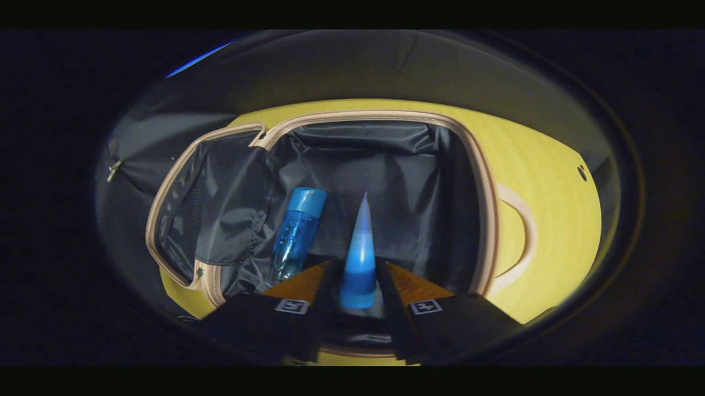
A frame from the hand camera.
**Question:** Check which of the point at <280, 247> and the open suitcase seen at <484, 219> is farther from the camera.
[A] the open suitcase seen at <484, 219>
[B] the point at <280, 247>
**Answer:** [B] the point at <280, 247>

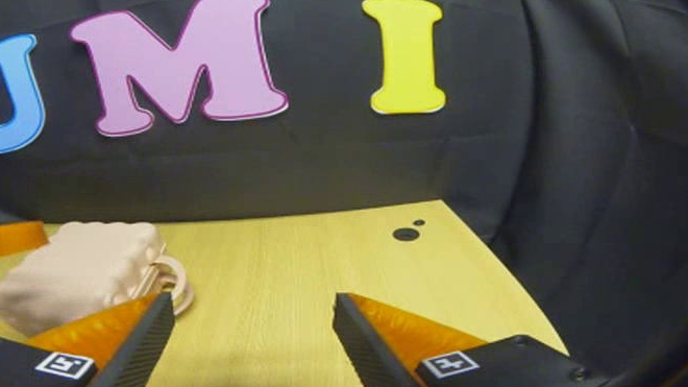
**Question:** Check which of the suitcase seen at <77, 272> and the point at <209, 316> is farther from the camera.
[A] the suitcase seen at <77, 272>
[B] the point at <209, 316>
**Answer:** [B] the point at <209, 316>

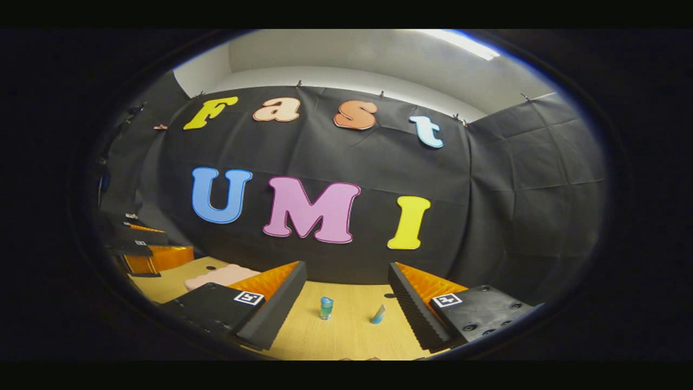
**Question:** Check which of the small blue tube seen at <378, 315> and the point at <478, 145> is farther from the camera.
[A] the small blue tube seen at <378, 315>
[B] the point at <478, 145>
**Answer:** [B] the point at <478, 145>

